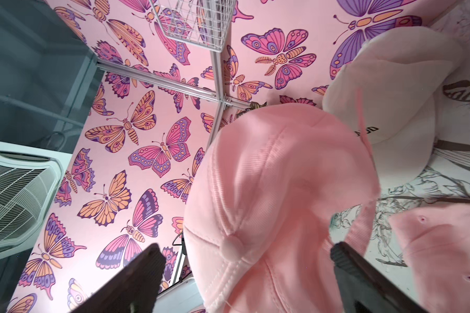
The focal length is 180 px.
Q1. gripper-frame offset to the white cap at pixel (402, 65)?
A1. 19.0 cm to the right, 8.1 cm up, 17.9 cm forward.

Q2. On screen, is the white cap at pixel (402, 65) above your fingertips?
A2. Yes.

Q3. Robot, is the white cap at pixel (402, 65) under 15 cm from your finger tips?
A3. No.

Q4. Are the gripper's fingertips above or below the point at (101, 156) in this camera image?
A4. Below.

